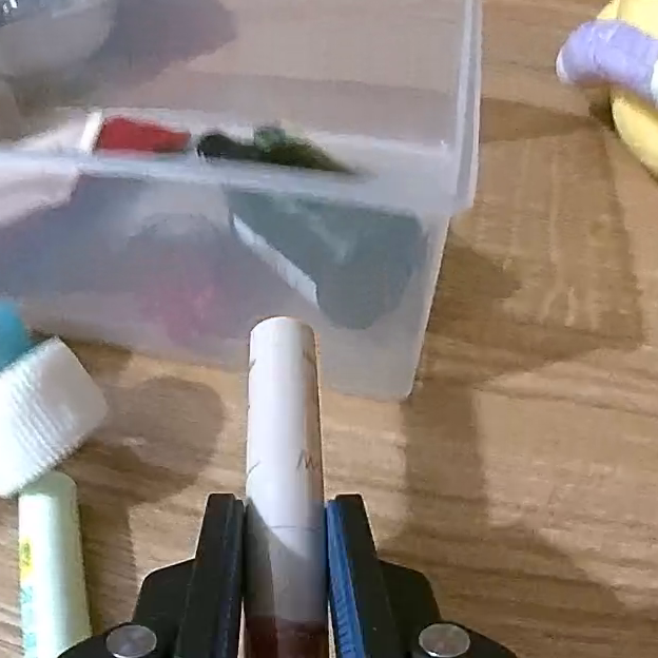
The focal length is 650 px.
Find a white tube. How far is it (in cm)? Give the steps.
Pixel: (285, 429)
Edge pixels: (248, 514), (323, 513)
Span in pixels = sqrt((323 - 248)^2 + (514 - 513)^2) = 75 px
Actual span: about 1.3 cm
Distance = focal length * actual span / span in pixels = 650 * 1.3 / 75 = 11.3 cm
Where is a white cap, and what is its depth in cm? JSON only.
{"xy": [38, 410], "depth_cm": 15.1}
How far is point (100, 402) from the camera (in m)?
0.166
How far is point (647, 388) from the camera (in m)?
0.185
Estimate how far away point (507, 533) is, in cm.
15.8
